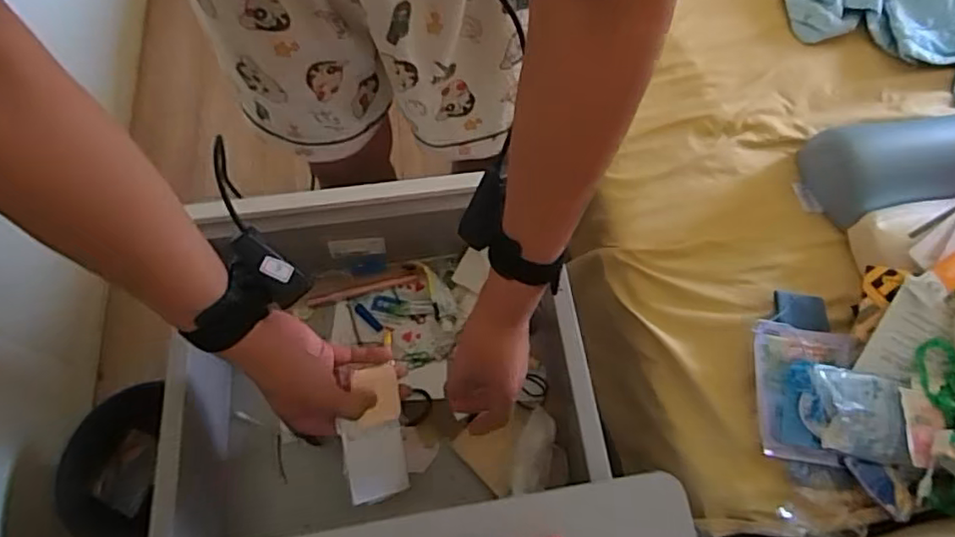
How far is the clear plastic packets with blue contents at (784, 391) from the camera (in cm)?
65.7
